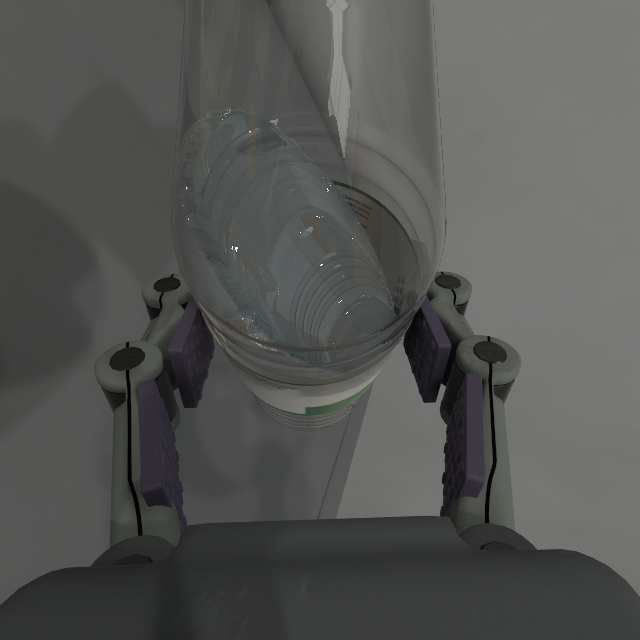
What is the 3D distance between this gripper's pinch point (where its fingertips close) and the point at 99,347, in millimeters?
104

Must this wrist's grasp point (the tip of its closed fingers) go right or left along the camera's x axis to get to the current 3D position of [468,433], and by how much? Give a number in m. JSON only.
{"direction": "right", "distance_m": 0.033}

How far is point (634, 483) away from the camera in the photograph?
65.4 cm

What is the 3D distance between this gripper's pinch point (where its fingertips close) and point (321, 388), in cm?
4.6

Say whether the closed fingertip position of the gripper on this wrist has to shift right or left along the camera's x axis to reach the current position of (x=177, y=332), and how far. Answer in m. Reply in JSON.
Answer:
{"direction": "left", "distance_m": 0.033}

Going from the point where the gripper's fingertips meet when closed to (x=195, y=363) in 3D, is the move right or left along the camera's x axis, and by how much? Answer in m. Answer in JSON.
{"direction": "left", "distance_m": 0.030}

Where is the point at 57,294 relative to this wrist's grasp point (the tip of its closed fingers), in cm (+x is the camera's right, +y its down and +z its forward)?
(-10.7, 0.0, 2.7)

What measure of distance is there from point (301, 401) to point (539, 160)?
17.07 inches

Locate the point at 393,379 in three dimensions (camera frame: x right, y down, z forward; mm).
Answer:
(126, 102, 678)

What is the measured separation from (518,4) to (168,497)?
18.61 inches

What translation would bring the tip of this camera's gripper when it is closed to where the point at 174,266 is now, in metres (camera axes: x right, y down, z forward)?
(-0.078, -0.019, 0.083)

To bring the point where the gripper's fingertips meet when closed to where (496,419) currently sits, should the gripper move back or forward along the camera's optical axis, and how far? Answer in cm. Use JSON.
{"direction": "back", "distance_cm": 5.2}

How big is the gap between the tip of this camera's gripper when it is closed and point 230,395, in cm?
12.1

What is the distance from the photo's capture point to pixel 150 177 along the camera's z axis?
22.3 cm

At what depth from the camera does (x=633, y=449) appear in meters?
0.613

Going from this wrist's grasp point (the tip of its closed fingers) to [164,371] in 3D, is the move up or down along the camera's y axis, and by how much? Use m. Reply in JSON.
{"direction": "down", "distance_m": 0.024}

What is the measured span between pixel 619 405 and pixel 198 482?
2.035 ft

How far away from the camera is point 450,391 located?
103 mm

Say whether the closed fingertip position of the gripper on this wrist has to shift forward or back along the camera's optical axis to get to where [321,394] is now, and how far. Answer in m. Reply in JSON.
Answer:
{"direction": "back", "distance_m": 0.029}

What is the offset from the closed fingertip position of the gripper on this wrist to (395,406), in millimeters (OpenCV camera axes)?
(140, 167, 577)
